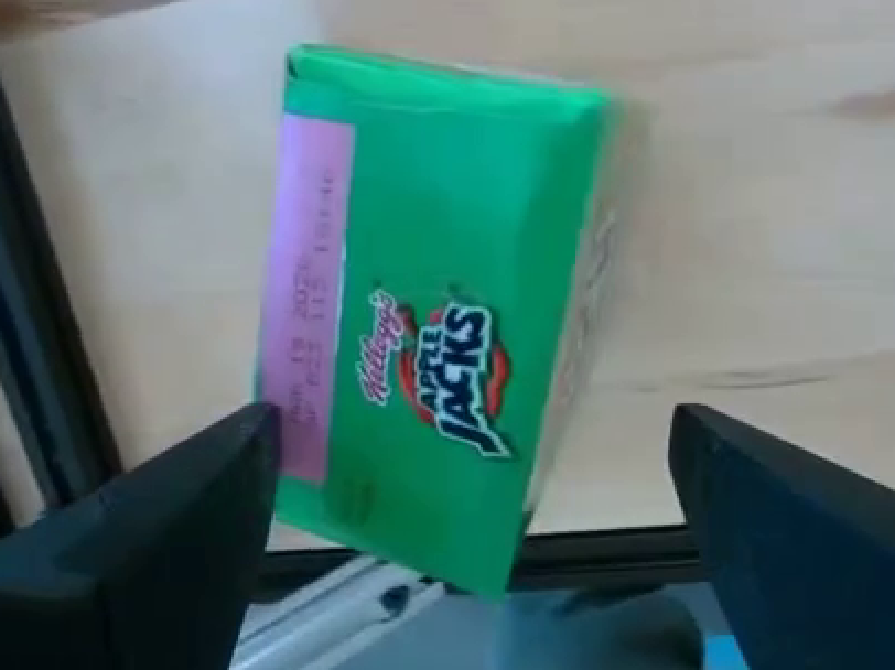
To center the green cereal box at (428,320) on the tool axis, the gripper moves 0.9 cm left and 2.1 cm up.
